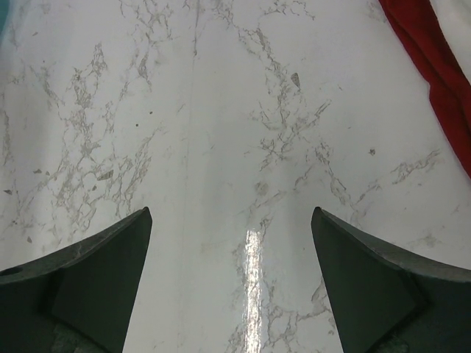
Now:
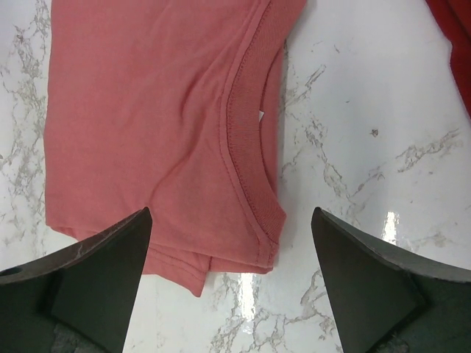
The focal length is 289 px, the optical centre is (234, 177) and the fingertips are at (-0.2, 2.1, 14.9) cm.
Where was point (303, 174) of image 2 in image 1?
[313, 186]
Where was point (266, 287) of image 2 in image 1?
[281, 286]
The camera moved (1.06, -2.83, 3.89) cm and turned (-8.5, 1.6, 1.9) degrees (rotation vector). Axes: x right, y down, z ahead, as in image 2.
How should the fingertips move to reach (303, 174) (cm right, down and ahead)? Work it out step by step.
Match in image 1: (313, 186)
Lens distortion: small
With the camera's turn undone = (313, 186) rotated by (8.5, -1.6, -1.9) degrees = (304, 141)
Disparity in y = 141 - 174 = -33 px
Pixels from centre = 141 - 177 = -36 px
Depth = (focal length * move down - pixels from centre * move ahead) / disparity = (289 * (-2.83) - (-36) * 3.89) / (-33) = (-817.87 - (-140.04)) / (-33) = -677.83 / (-33) = 20.5 cm
Right of the camera = (x - centre x) * depth / focal length = (303 - 234) * 20.5 / 289 = 4.9 cm
Down from the camera = (y - centre y) * depth / focal length = (174 - 177) * 20.5 / 289 = -0.2 cm
From the fingertips = (right, down, depth) - fingertips = (4.9, -0.2, 20.5) - (-0.2, 2.1, 14.9) = (5.1, -2.3, 5.6) cm
Between the fingers? no
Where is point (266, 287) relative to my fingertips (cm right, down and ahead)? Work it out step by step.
Match in image 1: (281, 286)
Lens distortion: small
With the camera's turn undone = (281, 286) rotated by (8.5, -1.6, -1.9) degrees = (274, 238)
Disparity in y = 238 - 287 = -49 px
Pixels from centre = 238 - 177 = 61 px
Depth = (focal length * move down - pixels from centre * move ahead) / disparity = (289 * (-2.83) - 61 * 3.89) / (-49) = (-817.87 - 237.29) / (-49) = -1055.16 / (-49) = 21.5 cm
Right of the camera = (x - centre x) * depth / focal length = (266 - 234) * 21.5 / 289 = 2.4 cm
Down from the camera = (y - centre y) * depth / focal length = (287 - 177) * 21.5 / 289 = 8.2 cm
From the fingertips = (right, down, depth) - fingertips = (2.4, 8.2, 21.5) - (-0.2, 2.1, 14.9) = (2.6, 6.1, 6.6) cm
Between the fingers? no
